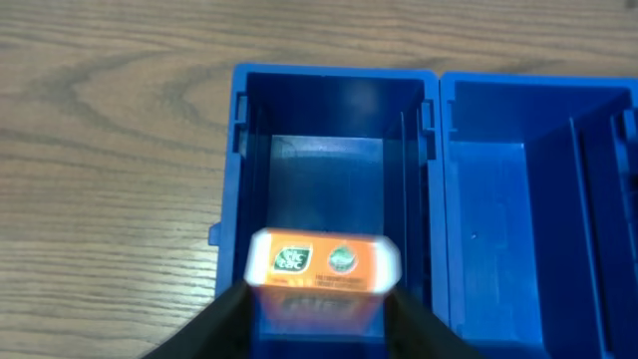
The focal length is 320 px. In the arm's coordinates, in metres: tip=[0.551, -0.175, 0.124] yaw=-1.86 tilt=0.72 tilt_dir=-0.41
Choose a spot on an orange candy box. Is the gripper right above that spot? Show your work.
Orange candy box: pixel (324, 261)
Spot straight below the gripper: (312, 300)
Offset right in the picture ≈ 0.003 m
Offset up in the picture ≈ 0.011 m
Picture right, in the arm's axes = (cos(yaw), sin(yaw)) = (cos(-1.86), sin(-1.86)) = (-0.285, -0.958)
Picture up, in the arm's axes = (-sin(yaw), cos(yaw)) = (0.958, -0.285)
Move = offset right * picture right + offset up * picture up = 0.003 * (-0.285, -0.958) + 0.011 * (0.958, -0.285) = (0.010, -0.006) m
New position = tip + move = (0.551, -0.175) + (0.010, -0.006) = (0.561, -0.181) m
Length of the move = sqrt(0.010^2 + (-0.006)^2) = 0.012 m
Lined up (within 0.02 m)? 0.012 < 0.02, so yes
